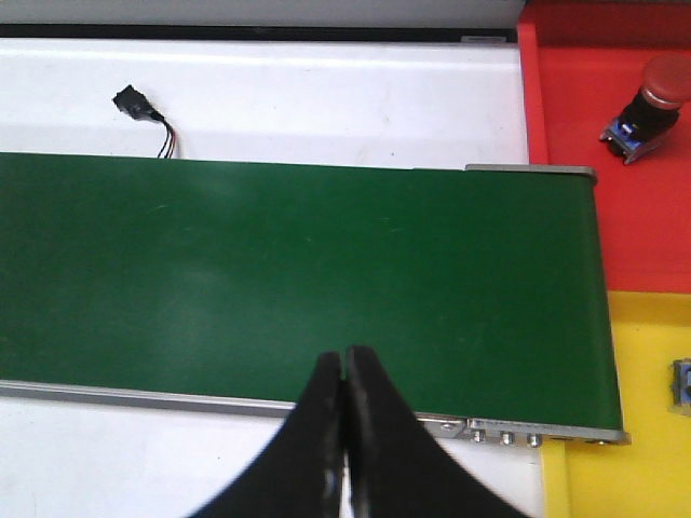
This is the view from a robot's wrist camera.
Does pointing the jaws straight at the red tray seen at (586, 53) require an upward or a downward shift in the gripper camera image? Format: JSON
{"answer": "up"}
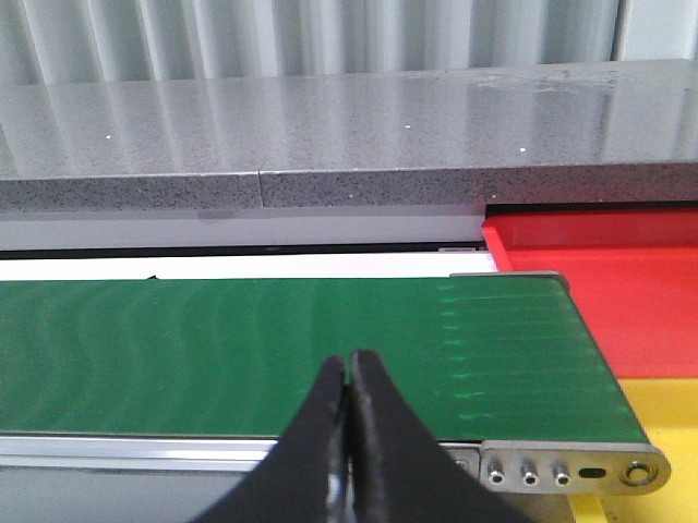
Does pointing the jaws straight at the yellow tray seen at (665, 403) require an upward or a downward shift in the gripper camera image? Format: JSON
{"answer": "down"}
